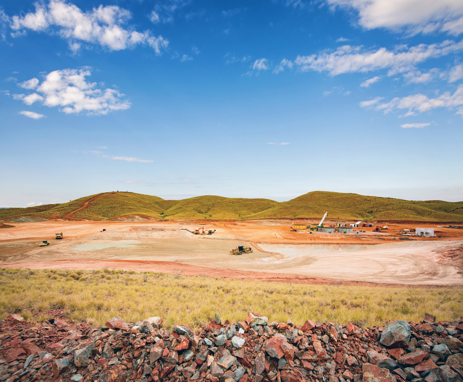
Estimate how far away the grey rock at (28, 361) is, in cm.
521.9
